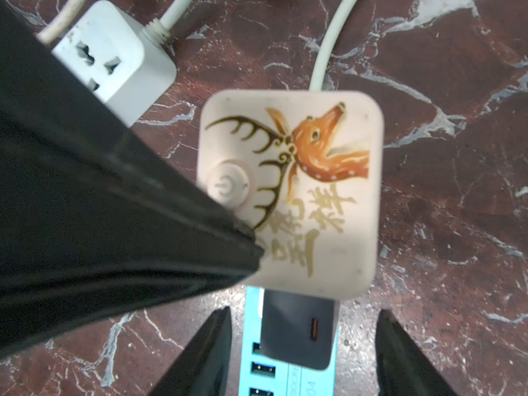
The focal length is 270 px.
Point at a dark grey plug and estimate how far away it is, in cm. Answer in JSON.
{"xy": [297, 331], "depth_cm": 10.2}
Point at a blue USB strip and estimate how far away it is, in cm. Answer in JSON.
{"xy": [282, 387], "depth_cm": 13.8}
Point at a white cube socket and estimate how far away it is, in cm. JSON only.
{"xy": [117, 58], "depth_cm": 15.9}
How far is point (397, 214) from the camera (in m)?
0.160
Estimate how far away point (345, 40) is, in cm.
16.8
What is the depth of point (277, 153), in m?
0.079
